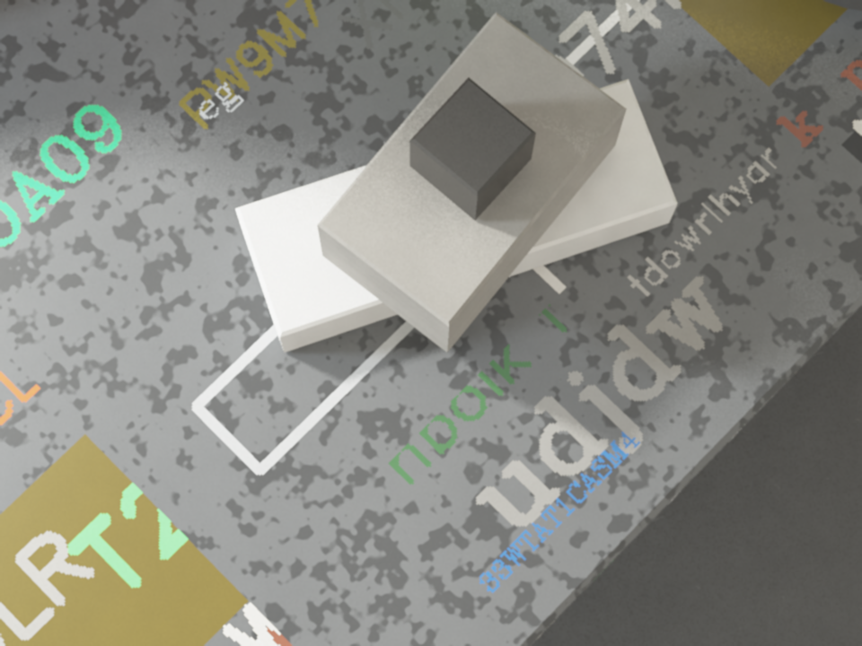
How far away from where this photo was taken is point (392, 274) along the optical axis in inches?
20.82

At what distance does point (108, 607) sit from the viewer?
563 millimetres

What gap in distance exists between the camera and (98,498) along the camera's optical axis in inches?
22.44

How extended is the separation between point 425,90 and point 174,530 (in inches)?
6.08

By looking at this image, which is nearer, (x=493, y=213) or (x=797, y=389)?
(x=493, y=213)

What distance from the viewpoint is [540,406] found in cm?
57.7

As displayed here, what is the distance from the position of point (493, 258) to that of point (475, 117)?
4.0 centimetres

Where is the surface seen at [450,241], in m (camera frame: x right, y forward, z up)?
(0.005, 0.531, 0.022)

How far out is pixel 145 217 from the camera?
1.935ft

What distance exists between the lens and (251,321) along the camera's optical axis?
583 millimetres

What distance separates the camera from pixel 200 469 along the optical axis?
572 millimetres

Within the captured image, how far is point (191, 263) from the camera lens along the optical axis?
0.587m

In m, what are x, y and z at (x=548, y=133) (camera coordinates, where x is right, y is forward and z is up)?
(0.032, 0.538, 0.052)

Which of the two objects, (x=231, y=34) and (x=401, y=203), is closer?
(x=401, y=203)

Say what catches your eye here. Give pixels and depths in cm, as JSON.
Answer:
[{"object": "cube", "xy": [471, 148], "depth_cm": 51.2}]

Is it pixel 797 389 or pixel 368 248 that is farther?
pixel 797 389

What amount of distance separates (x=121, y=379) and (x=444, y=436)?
0.097 m
